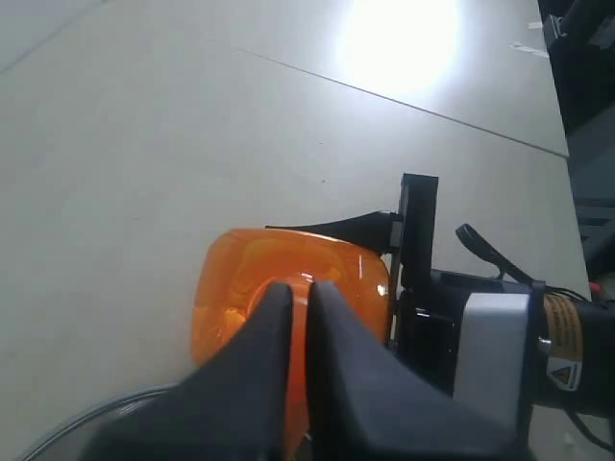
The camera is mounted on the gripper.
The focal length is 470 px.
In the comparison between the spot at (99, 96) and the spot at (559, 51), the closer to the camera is the spot at (99, 96).
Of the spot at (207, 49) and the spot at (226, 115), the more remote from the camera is the spot at (207, 49).
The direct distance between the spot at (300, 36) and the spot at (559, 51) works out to 21.6 inches.
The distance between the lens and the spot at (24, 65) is 23.1 inches.
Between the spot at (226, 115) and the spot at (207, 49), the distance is 5.9 inches.
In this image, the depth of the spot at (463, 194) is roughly 22.4 inches.
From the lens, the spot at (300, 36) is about 29.5 inches away.
